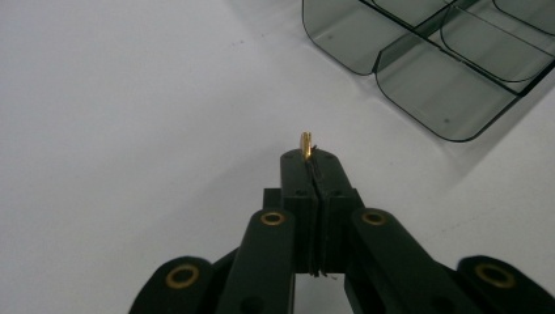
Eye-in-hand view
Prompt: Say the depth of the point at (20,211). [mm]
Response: about 137 mm

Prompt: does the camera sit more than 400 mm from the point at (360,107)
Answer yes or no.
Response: no

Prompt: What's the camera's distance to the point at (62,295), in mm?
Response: about 119 mm

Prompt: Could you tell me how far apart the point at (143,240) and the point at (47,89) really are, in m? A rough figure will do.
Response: about 0.12 m

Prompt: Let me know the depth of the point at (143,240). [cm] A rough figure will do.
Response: about 13 cm

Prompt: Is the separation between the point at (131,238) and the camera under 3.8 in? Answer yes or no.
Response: no

